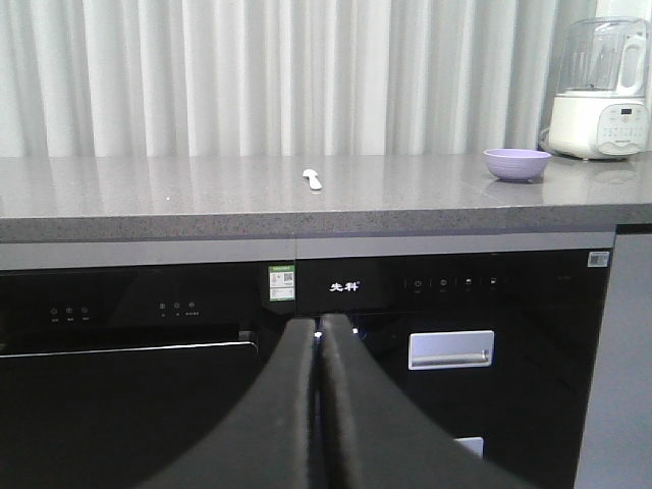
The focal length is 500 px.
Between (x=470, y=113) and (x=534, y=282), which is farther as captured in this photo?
(x=470, y=113)

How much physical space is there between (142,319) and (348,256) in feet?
1.22

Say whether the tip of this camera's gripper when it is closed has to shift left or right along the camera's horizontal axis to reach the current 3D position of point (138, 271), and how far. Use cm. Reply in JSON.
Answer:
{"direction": "left", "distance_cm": 29.6}

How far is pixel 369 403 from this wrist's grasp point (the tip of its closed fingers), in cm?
4.2

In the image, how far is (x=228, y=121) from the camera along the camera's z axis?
4.721 feet

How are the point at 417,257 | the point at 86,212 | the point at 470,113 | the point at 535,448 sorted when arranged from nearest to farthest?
the point at 86,212
the point at 417,257
the point at 535,448
the point at 470,113

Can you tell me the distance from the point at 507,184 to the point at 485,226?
0.684 ft

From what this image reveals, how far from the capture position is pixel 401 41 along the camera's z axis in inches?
55.97

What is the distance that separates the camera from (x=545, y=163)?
1.05 metres

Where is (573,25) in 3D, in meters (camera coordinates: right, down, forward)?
(0.701, -0.538, 1.386)

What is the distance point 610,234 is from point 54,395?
102.3 centimetres

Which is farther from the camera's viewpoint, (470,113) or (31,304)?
(470,113)

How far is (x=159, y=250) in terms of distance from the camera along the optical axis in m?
0.84

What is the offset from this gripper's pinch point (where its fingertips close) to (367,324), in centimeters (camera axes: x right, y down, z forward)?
(9.5, 15.5, 80.4)

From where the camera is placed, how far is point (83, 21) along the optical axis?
4.366 ft

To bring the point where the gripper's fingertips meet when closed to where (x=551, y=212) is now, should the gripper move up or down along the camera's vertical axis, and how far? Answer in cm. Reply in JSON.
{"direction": "up", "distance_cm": 4.9}

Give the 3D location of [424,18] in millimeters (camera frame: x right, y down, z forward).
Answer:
(296, -556, 1380)

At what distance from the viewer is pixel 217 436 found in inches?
2.81

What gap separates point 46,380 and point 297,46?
1.00 metres

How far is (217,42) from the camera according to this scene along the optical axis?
138.4 cm

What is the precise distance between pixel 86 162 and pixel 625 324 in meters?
1.27

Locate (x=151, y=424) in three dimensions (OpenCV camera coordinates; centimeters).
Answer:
(-29.5, 36.2, 91.7)

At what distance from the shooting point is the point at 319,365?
4.22 inches

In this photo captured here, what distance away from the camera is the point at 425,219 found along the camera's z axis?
0.86 metres

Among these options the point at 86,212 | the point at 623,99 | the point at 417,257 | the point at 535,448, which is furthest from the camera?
the point at 623,99

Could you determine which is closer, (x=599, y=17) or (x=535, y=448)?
(x=535, y=448)

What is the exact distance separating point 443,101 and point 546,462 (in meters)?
0.96
